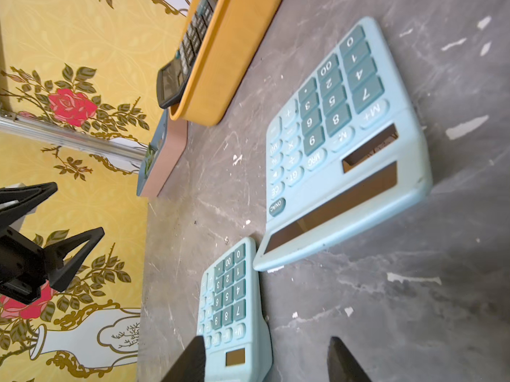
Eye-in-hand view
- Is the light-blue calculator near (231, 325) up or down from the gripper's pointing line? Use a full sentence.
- In the tool frame, pointing straight at the light-blue calculator near (231, 325) requires the gripper to move down.
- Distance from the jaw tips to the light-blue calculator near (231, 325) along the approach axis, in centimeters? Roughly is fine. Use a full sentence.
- The forward distance from the fingertips along the gripper's axis to the light-blue calculator near (231, 325) is 8 centimeters.
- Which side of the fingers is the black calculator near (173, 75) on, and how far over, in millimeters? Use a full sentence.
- Compared with the fingertips, the black calculator near (173, 75) sits off to the side by 140 millimeters left.
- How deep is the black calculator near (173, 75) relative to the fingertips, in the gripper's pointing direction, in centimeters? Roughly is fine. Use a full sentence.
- Only counting the approach direction, the black calculator near (173, 75) is forward of the fingertip plane by 36 centimeters.
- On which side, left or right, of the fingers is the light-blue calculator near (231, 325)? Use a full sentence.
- With respect to the fingers, the light-blue calculator near (231, 325) is located on the left.
